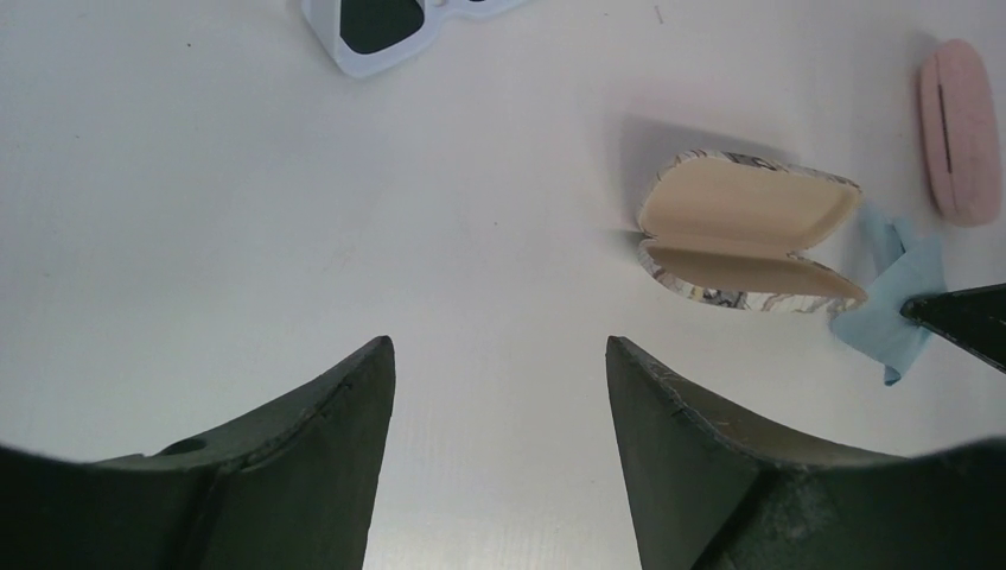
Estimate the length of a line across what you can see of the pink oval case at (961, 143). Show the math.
Physical size ≈ 15.8 cm
Edge pixels: (950, 41), (971, 226)
Size in the image = √((971 − 950)² + (226 − 41)²) = 186 px
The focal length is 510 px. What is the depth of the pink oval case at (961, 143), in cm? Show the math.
Distance = focal length × physical size ÷ size in the image = 510 × 15.8 ÷ 186 = 43.3 cm
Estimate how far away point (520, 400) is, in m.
0.275
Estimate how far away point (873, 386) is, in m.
0.386
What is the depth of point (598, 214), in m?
0.306
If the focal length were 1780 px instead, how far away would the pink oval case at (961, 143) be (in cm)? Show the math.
Distance = focal length × physical size ÷ size in the image = 1780 × 15.8 ÷ 186 = 151.2 cm
